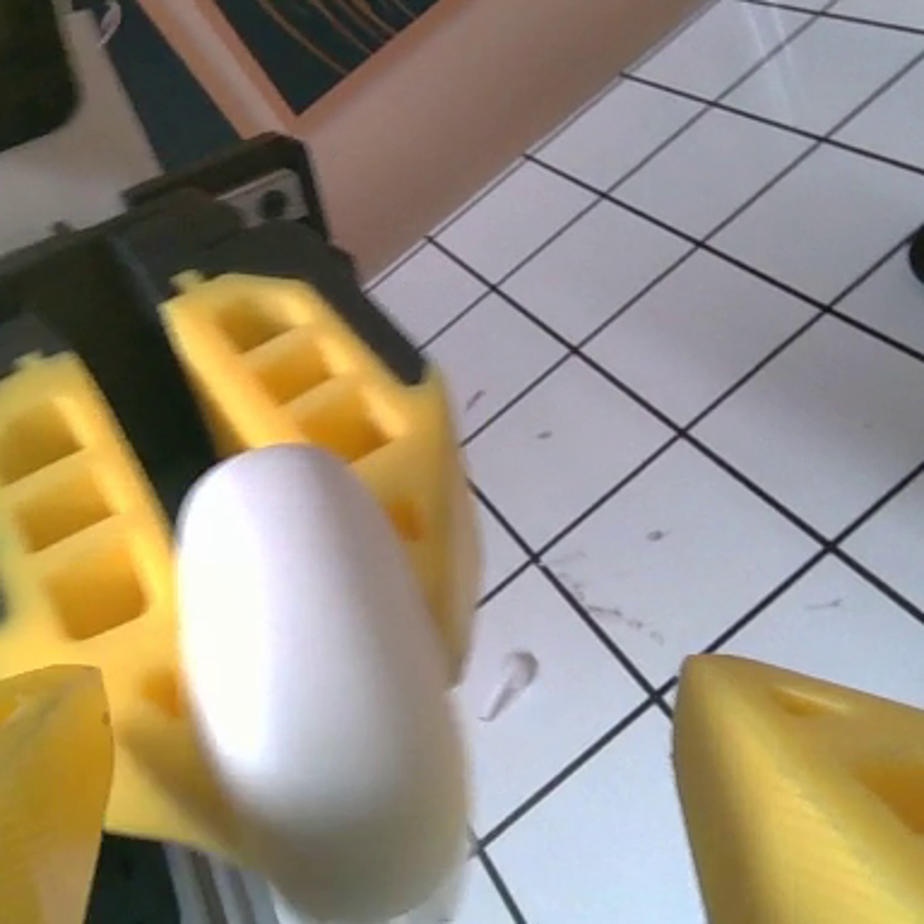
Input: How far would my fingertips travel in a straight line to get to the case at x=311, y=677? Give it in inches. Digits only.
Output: 0.6
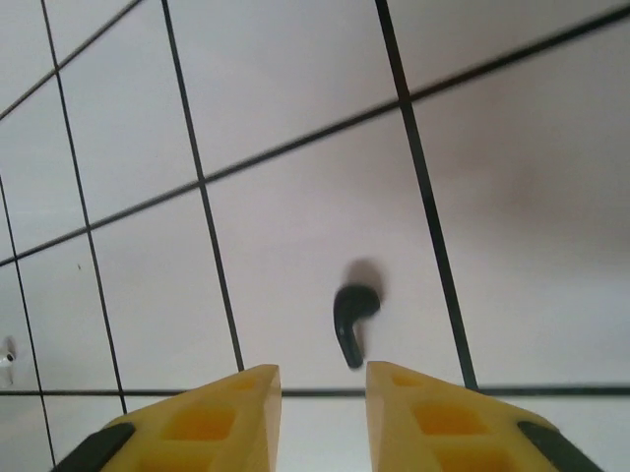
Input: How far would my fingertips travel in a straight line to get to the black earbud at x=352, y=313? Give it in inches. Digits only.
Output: 1.9
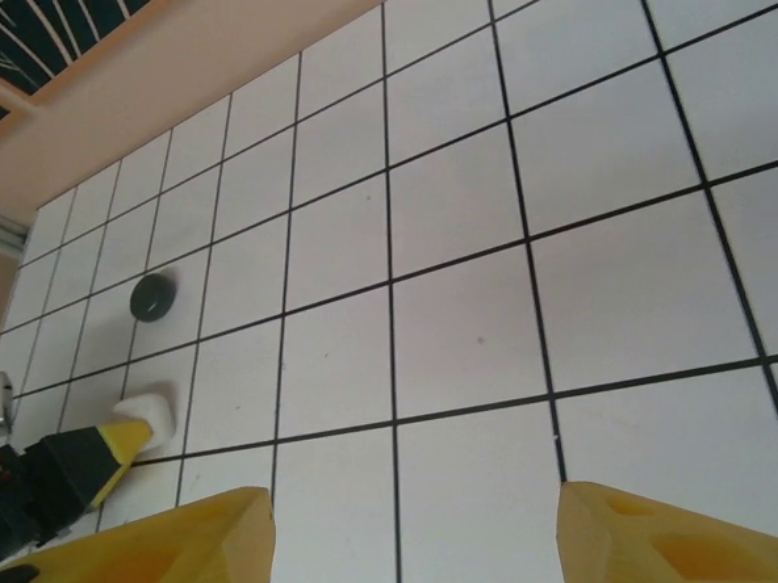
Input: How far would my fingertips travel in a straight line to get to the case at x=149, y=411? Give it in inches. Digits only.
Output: 16.2
